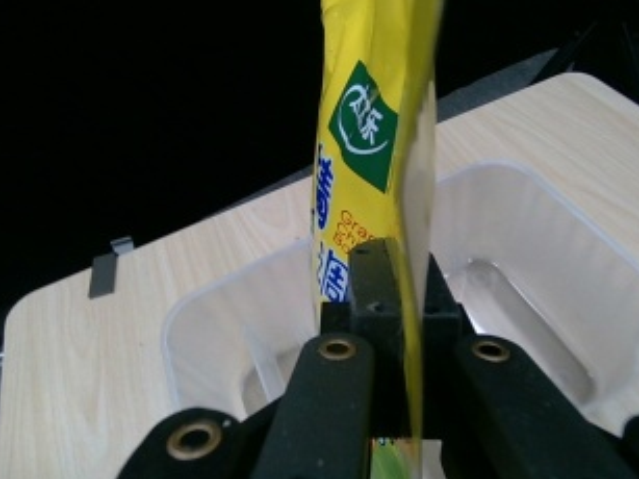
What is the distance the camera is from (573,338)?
11.28 inches

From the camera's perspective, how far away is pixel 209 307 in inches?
10.49

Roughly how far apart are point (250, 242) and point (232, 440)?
0.346 m

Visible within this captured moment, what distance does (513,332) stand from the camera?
0.995 feet

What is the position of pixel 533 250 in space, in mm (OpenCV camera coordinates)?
(142, 8, 293)

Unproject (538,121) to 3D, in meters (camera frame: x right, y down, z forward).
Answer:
(0.211, -0.114, 0.426)

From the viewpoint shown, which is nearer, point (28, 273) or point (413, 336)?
point (413, 336)

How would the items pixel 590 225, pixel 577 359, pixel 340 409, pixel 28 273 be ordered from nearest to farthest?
1. pixel 340 409
2. pixel 590 225
3. pixel 577 359
4. pixel 28 273

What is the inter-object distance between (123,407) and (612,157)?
0.442m

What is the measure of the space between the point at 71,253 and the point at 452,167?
896mm

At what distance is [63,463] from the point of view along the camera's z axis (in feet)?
1.013

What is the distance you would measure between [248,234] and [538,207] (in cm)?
23.9

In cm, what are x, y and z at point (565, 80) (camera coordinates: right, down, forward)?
(25.5, -16.6, 45.7)

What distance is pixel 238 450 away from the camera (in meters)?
0.056

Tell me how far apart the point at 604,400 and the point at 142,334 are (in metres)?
0.327

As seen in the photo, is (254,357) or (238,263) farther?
(238,263)

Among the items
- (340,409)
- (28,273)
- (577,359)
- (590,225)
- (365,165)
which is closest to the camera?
(340,409)

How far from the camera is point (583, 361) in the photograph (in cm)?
28.1

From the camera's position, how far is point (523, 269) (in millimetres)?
313

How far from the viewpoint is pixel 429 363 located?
0.248ft

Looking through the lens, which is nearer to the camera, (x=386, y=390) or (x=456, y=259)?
(x=386, y=390)

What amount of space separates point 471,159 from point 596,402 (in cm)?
23.0

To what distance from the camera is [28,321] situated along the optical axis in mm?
391
